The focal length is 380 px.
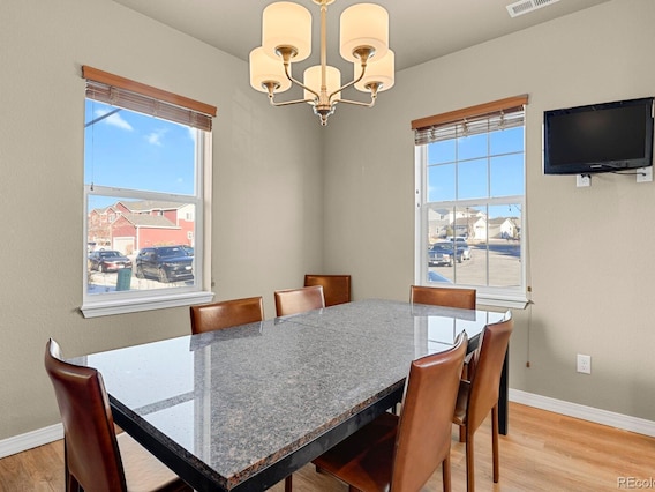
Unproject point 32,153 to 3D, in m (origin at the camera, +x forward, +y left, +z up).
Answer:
(2.16, 1.71, 0.54)

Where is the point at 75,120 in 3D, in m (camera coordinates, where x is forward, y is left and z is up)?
(2.33, 1.57, 0.78)

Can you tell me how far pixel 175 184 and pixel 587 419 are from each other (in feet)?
11.0

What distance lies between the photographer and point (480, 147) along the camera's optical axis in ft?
10.3

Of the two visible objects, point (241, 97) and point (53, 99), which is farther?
point (241, 97)

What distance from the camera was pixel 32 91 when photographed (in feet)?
7.09

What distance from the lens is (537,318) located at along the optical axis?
2762 millimetres

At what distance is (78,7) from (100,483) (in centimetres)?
268

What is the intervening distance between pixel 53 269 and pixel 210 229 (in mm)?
1091

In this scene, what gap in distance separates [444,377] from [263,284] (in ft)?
8.47

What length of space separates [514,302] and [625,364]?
73 cm

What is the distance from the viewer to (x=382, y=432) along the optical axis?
1.44m

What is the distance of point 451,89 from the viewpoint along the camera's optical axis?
3160mm

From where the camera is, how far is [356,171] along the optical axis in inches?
149

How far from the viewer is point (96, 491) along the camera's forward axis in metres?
0.96

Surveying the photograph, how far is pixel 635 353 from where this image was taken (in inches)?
94.8

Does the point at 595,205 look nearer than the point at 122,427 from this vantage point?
No

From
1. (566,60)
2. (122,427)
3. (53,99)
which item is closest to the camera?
(122,427)

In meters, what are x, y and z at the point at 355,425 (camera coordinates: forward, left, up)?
(1.03, -0.08, -0.49)

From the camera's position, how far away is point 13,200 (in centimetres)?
210

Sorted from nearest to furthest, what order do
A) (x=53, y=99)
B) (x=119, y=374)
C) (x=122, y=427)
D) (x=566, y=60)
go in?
(x=122, y=427) < (x=119, y=374) < (x=53, y=99) < (x=566, y=60)

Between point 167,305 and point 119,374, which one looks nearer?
point 119,374

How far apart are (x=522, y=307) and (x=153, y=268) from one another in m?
2.75
